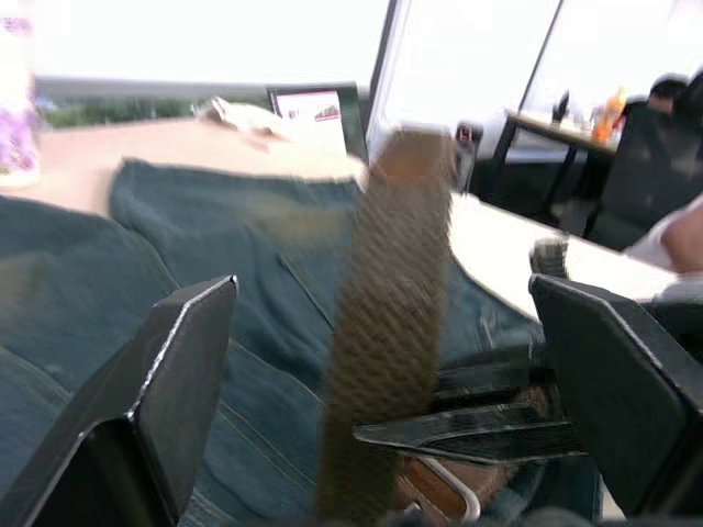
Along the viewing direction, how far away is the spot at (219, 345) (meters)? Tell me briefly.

Looking through the camera, the spot at (219, 345) is about 0.089 m away.

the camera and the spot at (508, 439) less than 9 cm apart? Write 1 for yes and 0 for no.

0

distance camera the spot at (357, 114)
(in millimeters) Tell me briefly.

In this image, the depth of the spot at (357, 114) is roughly 1103 mm.

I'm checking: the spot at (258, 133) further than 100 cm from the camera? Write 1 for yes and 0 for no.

0

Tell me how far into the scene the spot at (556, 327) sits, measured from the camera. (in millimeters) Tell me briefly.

In this image, the depth of the spot at (556, 327) is roughly 93 mm.

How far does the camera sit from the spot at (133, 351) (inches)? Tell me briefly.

The estimated depth of the spot at (133, 351) from the camera is 2.6 in.

